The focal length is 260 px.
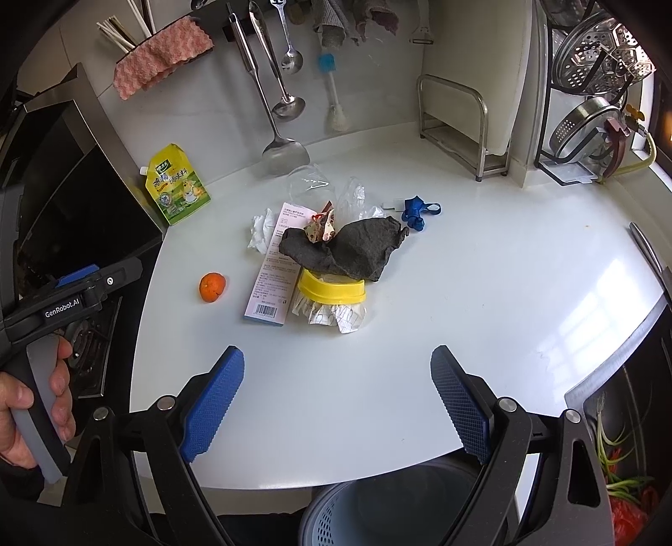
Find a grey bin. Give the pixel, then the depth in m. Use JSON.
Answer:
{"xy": [391, 504], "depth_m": 0.337}

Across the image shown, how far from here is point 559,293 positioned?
245 millimetres

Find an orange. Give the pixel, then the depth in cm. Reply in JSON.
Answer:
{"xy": [212, 287], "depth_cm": 34.4}

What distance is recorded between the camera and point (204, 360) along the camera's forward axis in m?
0.301

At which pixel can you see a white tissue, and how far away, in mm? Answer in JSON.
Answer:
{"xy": [261, 229], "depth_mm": 388}

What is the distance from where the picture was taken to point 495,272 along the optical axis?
11.24 inches

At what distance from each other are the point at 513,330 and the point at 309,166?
15.56 inches

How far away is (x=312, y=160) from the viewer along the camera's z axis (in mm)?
532

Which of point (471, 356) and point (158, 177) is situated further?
point (158, 177)

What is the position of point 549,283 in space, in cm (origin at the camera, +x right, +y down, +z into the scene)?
(27.9, -0.3, 25.7)

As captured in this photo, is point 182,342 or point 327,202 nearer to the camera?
point 182,342

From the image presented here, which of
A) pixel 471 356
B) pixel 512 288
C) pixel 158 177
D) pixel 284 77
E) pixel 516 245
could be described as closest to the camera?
pixel 471 356

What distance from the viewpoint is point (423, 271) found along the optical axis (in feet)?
1.022

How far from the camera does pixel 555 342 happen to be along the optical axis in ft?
0.708

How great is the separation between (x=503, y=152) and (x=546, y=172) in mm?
108

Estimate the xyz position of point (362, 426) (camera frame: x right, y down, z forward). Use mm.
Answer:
(24, 137, 224)

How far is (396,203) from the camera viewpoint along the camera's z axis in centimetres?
38.5

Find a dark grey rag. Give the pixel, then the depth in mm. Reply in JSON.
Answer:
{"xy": [349, 248], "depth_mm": 306}

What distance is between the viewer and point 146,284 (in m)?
0.426

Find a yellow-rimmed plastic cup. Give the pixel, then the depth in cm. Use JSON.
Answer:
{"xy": [332, 292], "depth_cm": 25.9}

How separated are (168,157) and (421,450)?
0.683 m

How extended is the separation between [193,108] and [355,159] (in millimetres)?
370

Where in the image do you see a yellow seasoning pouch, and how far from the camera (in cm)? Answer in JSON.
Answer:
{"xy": [177, 185], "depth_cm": 48.0}
